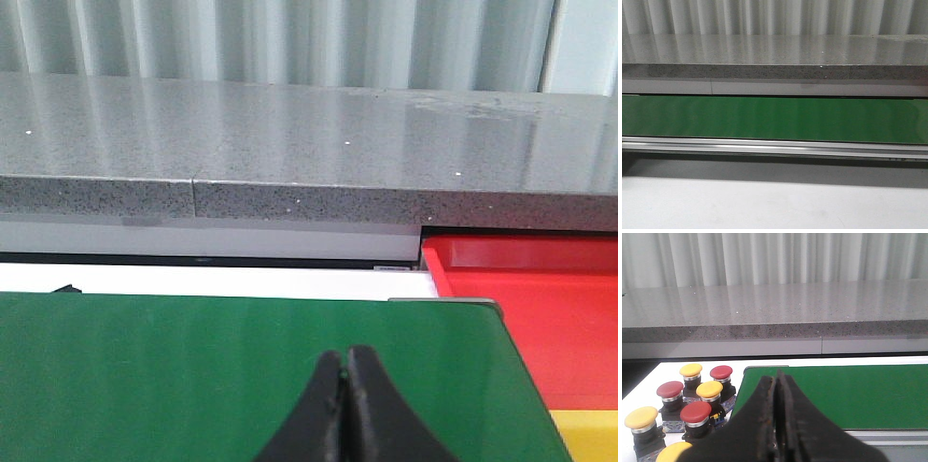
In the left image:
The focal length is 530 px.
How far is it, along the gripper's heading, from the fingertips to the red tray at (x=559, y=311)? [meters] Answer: around 0.331 meters
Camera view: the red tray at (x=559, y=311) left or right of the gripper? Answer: right
